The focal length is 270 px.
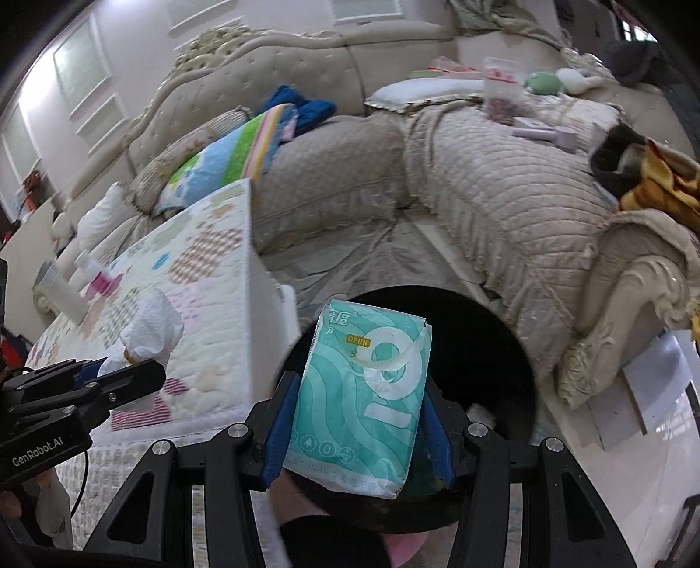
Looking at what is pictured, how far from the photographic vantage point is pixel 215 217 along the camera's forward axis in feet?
1.330

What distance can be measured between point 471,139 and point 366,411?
0.827 m

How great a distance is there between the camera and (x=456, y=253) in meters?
0.904

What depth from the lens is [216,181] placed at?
2.764 feet

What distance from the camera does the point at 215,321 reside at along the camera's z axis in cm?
24.9

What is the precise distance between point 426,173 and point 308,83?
0.887 m

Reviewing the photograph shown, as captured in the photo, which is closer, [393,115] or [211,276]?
[211,276]

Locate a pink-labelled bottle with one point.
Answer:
[93,271]

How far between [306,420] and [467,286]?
819 millimetres

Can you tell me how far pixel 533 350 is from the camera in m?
0.493

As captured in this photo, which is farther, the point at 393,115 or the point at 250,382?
the point at 393,115

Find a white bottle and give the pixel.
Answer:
[54, 288]

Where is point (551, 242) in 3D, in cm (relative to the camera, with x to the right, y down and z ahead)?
(38.6, -13.2, 40.6)

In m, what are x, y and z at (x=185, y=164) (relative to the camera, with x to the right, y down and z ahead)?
(-0.701, -0.619, 0.855)

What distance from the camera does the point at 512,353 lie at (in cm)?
18.4

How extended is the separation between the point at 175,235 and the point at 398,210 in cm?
92.5

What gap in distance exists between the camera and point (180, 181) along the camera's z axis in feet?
2.698

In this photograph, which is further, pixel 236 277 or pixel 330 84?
pixel 330 84

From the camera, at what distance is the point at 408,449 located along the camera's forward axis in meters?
0.089

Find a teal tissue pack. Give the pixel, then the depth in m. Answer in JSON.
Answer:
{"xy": [363, 393], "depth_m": 0.100}
